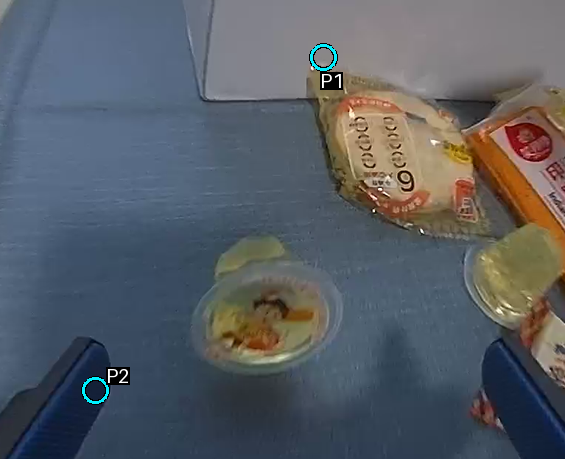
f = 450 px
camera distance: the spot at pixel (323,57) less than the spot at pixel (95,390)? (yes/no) no
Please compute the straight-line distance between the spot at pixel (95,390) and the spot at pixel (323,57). 18.4 cm
